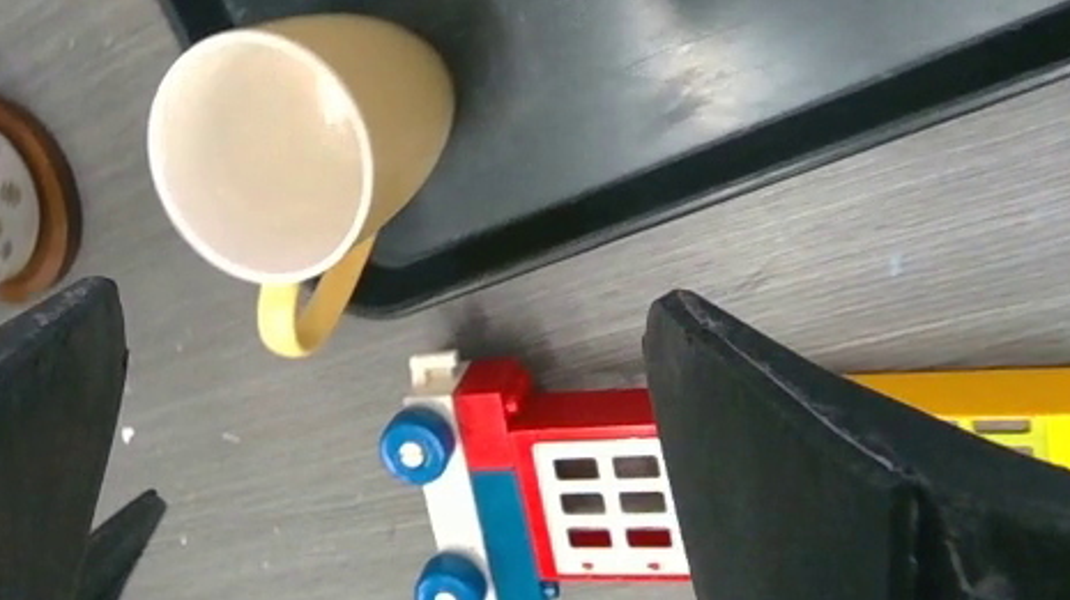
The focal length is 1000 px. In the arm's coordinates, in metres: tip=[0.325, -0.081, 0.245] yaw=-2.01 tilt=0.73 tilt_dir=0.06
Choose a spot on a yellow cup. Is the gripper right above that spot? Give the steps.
Yellow cup: at (302, 111)
Where the gripper would land: (649, 78)
Offset right in the picture ≈ -0.102 m
Offset up in the picture ≈ -0.007 m
Picture right, in the arm's axes = (cos(yaw), sin(yaw)) = (cos(-2.01), sin(-2.01)) = (-0.425, -0.905)
Picture up, in the arm's axes = (-sin(yaw), cos(yaw)) = (0.905, -0.425)
Move = offset right · picture right + offset up · picture up = -0.102 · (-0.425, -0.905) + (-0.007) · (0.905, -0.425) = (0.037, 0.095) m
Target = tip + move = (0.325, -0.081) + (0.037, 0.095) = (0.362, 0.014) m
Length of the move = √(0.037² + 0.095²) = 0.102 m
Lined up (within 0.02 m)? 0.102 ≥ 0.02, so no
